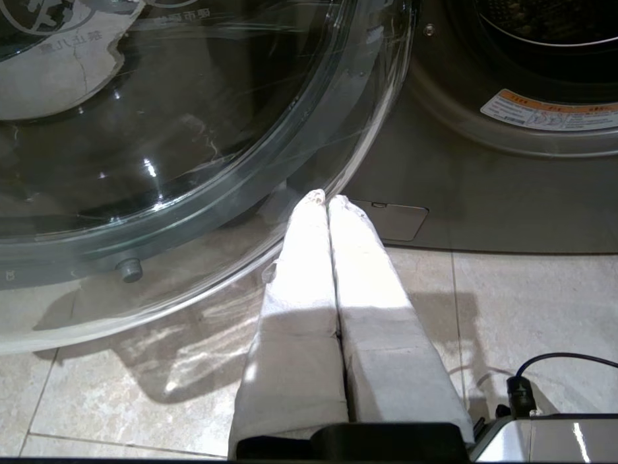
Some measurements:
nearer of point [55, 421] and the beige tile floor seen at [524, 313]:
point [55, 421]
Euclidean the beige tile floor seen at [524, 313]–point [461, 315] (cm):
11.3
point [24, 362] depth from viewpoint (cm):
67.7
point [60, 393] distance from point [55, 421] (cm):
4.2
lens-to-point [38, 385] distance (cm):
65.8
direct distance point [38, 385]–point [24, 362] (cm):
5.2
